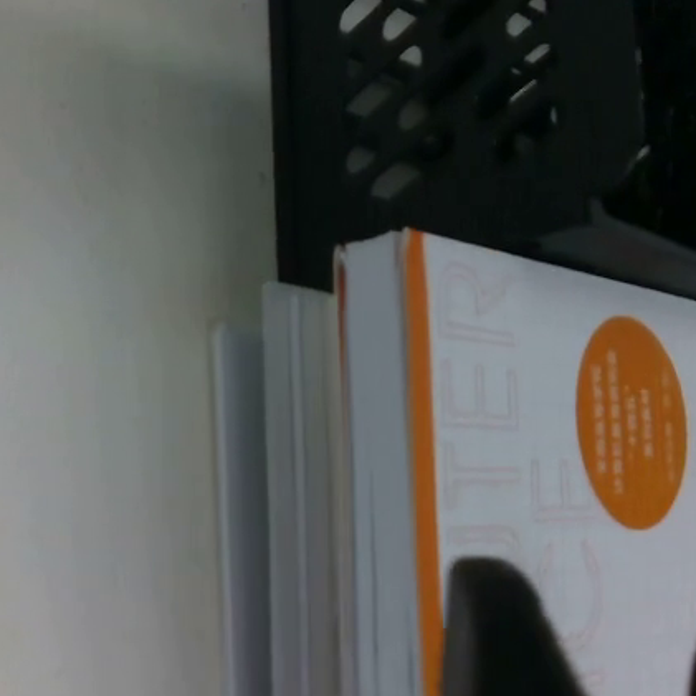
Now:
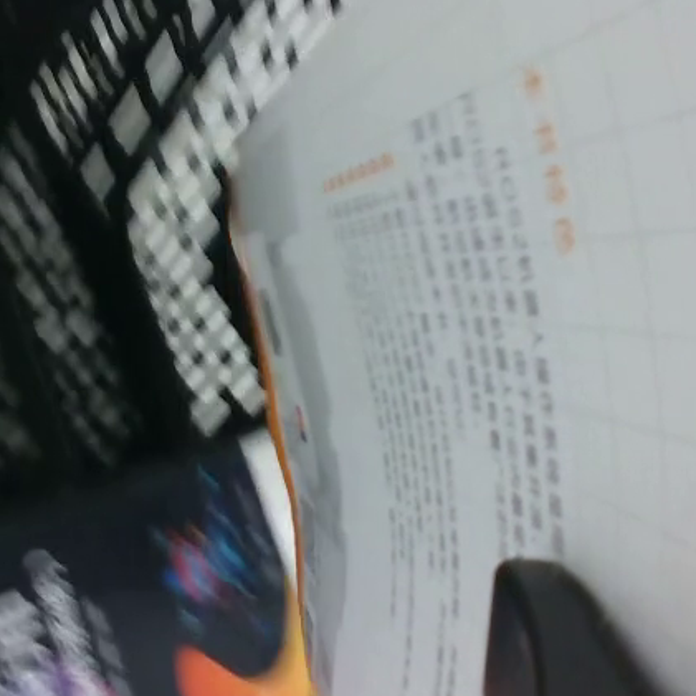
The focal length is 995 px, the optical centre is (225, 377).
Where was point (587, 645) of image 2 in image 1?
on the gripper
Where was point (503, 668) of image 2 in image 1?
on the gripper
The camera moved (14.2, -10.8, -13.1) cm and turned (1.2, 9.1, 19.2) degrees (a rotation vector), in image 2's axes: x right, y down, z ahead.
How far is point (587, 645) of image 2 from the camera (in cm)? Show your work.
In image 1: it moves with the camera, so can't triangulate
Depth by eye ~ 8.8 cm
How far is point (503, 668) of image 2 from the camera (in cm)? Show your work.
In image 1: it moves with the camera, so can't triangulate
Depth by eye ~ 10.3 cm
